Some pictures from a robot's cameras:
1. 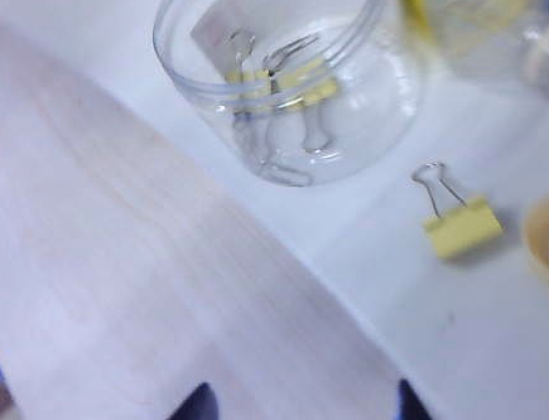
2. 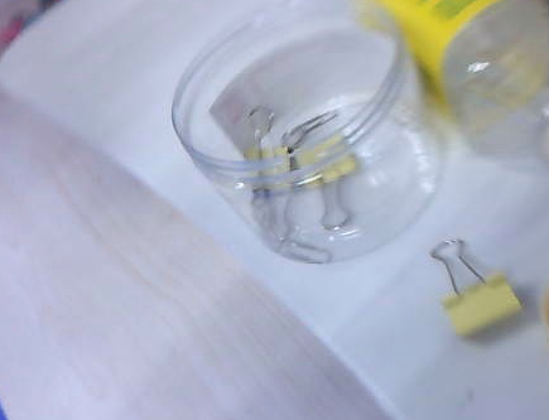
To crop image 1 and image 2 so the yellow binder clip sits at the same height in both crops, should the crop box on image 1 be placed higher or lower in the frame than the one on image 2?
Higher.
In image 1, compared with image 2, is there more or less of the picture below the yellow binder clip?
More.
